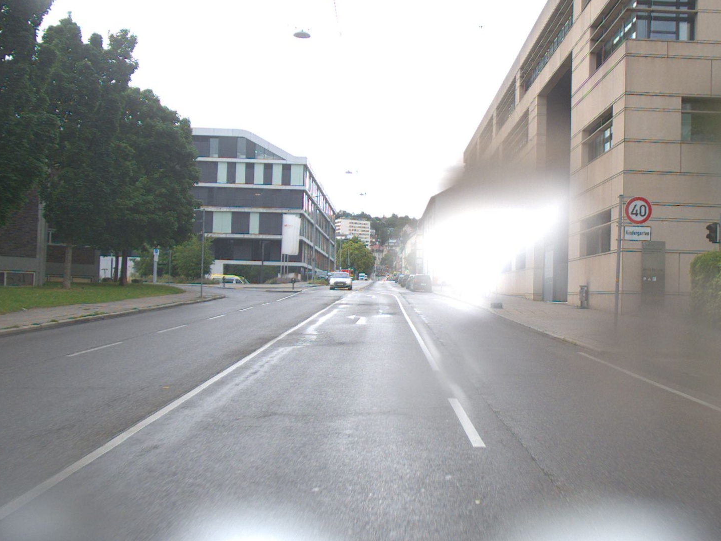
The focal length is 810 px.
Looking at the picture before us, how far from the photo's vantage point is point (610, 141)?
3592 cm

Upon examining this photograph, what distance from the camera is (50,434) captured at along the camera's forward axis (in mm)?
7808

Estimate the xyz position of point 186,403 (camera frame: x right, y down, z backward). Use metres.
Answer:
(-1.96, 1.44, -9.35)

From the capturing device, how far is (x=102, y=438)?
746cm

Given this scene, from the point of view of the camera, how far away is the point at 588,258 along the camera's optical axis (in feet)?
123

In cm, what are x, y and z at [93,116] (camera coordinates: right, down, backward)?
(-1390, -763, -4324)

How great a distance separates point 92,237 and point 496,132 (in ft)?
119

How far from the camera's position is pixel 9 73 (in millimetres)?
31878

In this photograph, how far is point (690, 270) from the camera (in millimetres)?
25385

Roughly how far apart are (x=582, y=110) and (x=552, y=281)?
37.4 feet

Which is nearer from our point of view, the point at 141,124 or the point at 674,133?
the point at 674,133

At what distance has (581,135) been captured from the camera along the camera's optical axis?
39142mm

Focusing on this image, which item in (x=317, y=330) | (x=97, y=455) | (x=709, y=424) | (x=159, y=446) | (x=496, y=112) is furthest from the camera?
(x=496, y=112)

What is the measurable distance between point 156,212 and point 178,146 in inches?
173

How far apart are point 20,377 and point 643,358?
11.2 meters

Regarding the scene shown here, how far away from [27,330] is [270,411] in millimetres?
13937

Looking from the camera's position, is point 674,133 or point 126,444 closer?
point 126,444

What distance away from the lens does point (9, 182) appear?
1297 inches

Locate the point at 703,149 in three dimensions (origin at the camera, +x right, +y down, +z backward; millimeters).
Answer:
(13761, -4636, -31686)

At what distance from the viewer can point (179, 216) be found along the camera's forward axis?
5315 cm

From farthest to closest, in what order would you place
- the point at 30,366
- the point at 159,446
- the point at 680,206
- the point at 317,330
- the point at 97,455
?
the point at 680,206, the point at 317,330, the point at 30,366, the point at 159,446, the point at 97,455

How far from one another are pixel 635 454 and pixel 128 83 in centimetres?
4272

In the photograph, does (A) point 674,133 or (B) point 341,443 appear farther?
(A) point 674,133
